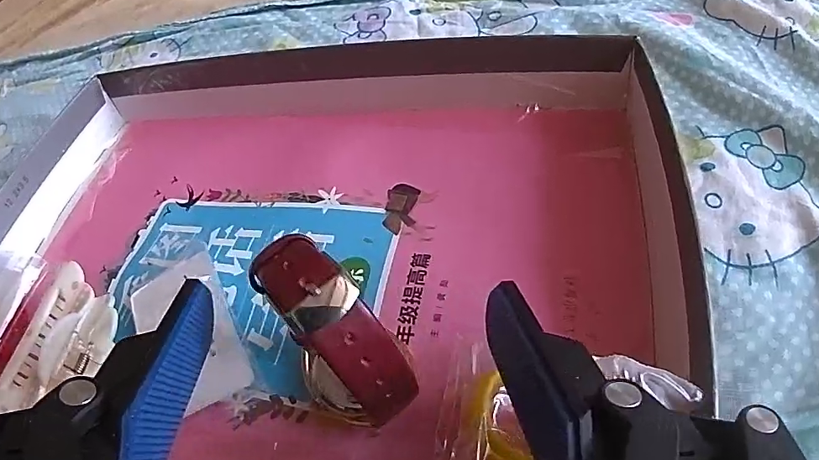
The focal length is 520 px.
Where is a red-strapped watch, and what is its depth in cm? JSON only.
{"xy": [304, 282], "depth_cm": 10.4}
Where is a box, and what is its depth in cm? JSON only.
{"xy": [538, 153], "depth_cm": 20.4}
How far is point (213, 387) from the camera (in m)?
0.156
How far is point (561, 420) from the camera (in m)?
0.069
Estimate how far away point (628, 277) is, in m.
0.154
